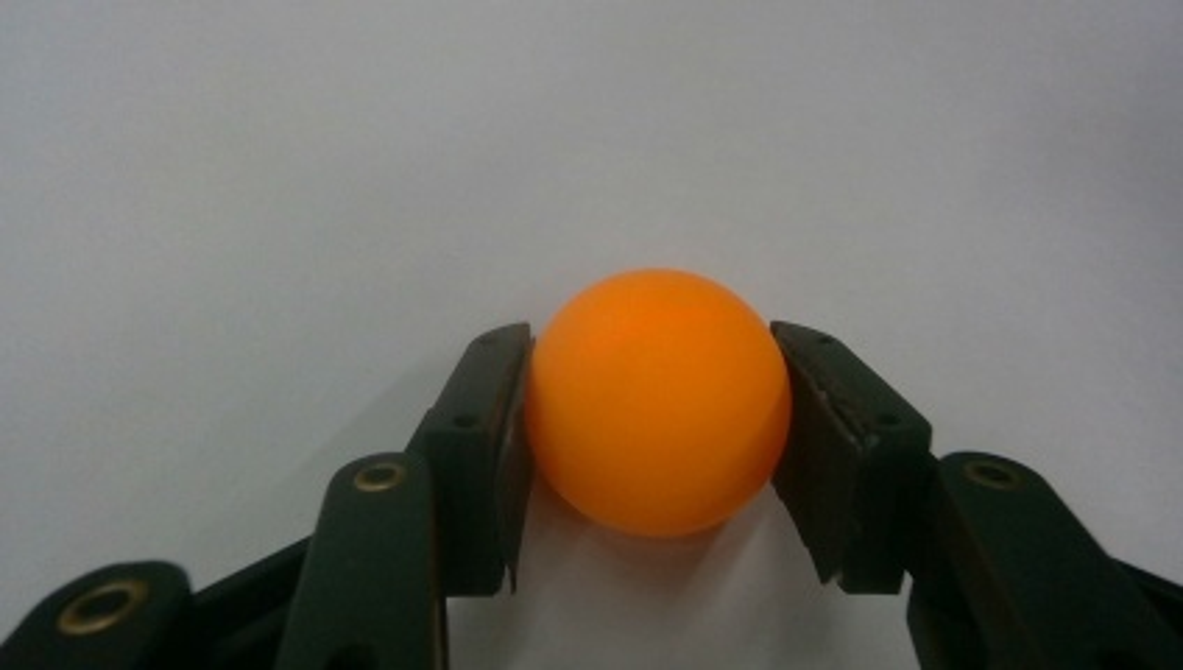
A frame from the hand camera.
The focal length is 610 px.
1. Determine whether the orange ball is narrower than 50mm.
Yes.
